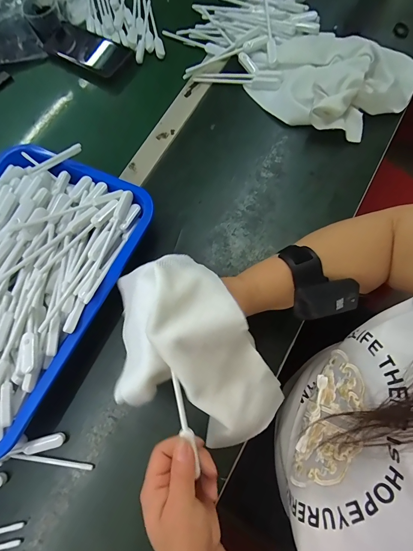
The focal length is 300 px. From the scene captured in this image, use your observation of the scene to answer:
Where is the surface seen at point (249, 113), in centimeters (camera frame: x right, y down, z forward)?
(7.0, -26.1, 48.7)

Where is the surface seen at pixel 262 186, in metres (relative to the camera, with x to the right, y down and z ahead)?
(0.083, -0.129, 0.437)

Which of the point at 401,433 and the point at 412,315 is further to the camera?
the point at 412,315

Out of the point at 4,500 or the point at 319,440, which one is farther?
the point at 4,500

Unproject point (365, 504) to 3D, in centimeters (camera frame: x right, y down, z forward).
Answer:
(11.8, 17.0, 20.9)

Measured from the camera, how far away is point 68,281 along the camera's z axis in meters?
0.344

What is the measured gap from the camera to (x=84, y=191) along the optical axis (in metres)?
0.408

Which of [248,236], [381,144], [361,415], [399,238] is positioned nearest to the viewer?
[361,415]

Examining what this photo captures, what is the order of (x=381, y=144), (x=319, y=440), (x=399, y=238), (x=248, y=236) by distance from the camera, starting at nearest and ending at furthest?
(x=319, y=440)
(x=399, y=238)
(x=248, y=236)
(x=381, y=144)

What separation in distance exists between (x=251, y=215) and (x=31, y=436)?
39.7 centimetres

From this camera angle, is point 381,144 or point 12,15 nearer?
point 381,144

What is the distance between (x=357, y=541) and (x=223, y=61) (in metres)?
0.646

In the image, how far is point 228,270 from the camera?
0.400 m

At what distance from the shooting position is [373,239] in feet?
1.071

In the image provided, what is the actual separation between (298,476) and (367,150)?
447 millimetres

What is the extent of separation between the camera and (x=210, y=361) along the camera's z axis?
0.285m

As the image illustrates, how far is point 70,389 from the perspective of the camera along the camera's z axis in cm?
38.2

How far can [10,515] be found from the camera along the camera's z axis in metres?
0.325

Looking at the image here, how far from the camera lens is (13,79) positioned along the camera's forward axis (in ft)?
1.864

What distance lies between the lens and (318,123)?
1.425ft

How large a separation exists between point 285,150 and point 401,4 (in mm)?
425

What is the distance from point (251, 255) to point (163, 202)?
152 millimetres

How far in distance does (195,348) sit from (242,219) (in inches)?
8.72
